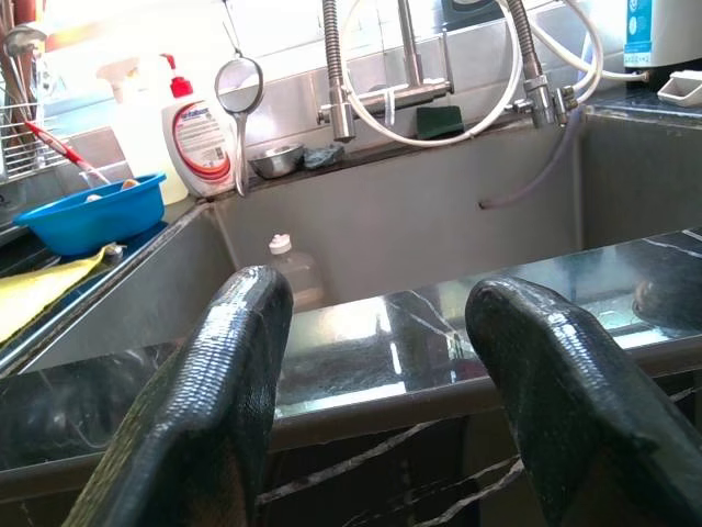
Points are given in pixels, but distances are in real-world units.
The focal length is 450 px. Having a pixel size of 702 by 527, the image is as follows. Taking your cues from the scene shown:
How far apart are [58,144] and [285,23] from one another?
357 millimetres

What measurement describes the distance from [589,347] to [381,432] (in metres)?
0.105

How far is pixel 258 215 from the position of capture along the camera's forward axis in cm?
62.1

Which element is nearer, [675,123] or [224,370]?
[224,370]

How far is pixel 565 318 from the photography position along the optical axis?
7.2 centimetres

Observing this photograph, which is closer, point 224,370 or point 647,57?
point 224,370

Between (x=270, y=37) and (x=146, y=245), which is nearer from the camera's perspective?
(x=146, y=245)

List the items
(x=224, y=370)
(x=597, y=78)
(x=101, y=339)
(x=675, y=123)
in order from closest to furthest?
1. (x=224, y=370)
2. (x=101, y=339)
3. (x=675, y=123)
4. (x=597, y=78)

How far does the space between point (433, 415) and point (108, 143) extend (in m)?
0.655

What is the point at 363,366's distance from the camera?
0.172 m

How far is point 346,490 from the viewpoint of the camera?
16.8 cm

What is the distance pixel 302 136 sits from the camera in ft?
2.098

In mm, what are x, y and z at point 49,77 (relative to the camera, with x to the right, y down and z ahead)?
(-420, -256, 610)

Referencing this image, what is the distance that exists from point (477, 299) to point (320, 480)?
0.107 metres

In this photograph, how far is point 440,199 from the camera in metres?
0.612

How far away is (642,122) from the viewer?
0.450 m

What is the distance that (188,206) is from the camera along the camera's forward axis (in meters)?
0.581

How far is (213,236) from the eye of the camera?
60.0cm

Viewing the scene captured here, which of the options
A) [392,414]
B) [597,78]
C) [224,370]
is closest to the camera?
[224,370]

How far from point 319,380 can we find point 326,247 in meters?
0.473

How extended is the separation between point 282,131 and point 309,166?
0.082 meters

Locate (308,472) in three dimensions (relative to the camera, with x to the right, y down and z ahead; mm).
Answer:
(-17, 77, 163)

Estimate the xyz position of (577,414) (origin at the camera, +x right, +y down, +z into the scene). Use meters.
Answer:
(0.031, 0.021, 0.062)
